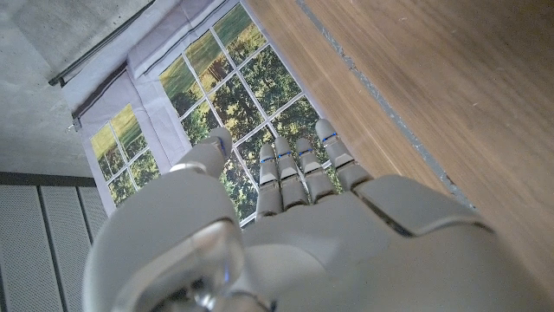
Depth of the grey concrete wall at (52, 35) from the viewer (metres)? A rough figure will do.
around 0.74 metres
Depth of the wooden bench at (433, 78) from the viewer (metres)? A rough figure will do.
around 0.16 metres
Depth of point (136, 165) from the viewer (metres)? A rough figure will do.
around 0.70 metres
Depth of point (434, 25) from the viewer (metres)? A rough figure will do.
around 0.14 metres
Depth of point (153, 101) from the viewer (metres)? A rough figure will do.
around 0.71 metres
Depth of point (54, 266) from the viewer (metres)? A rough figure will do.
around 0.99 metres
